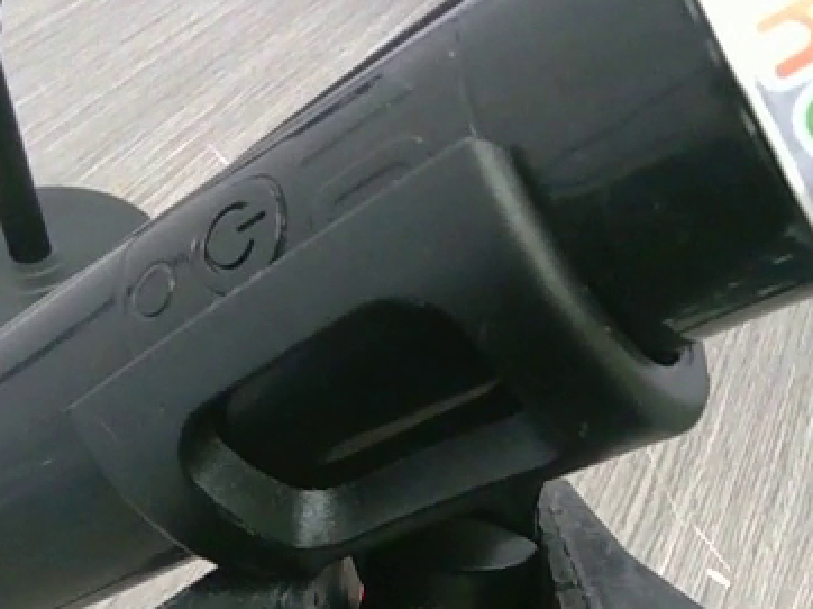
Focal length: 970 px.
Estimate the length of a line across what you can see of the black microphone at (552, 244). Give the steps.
Real size ≈ 3.7 cm
Opposite edges: (451, 4), (636, 445)
Size in pixels = √((636 − 451)² + (445 − 4)²) = 478 px
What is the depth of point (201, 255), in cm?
8.3
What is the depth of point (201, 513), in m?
0.08
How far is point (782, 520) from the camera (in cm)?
35.6
